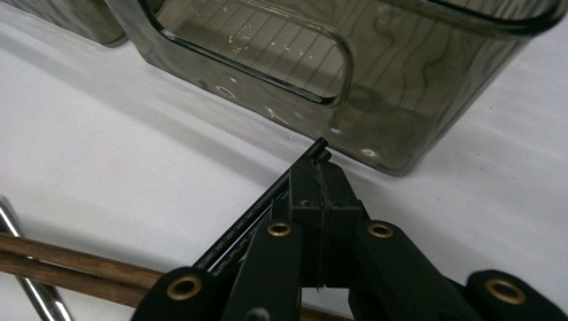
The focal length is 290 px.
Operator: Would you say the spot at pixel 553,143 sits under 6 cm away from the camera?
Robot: no
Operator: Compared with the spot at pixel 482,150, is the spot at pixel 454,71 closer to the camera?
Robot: yes
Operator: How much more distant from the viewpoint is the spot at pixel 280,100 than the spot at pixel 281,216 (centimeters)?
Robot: 3.8
